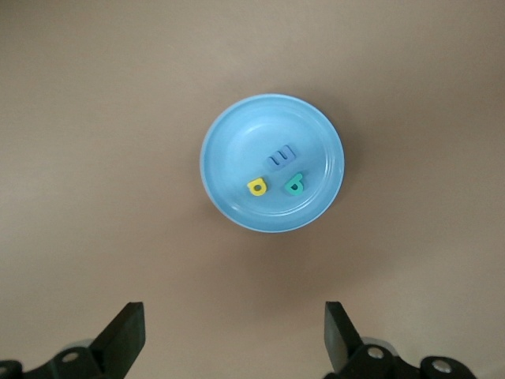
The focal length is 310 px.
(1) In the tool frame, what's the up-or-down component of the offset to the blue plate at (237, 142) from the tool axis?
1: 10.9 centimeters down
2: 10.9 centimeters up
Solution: 2
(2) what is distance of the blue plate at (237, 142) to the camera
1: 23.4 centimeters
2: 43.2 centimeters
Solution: 2
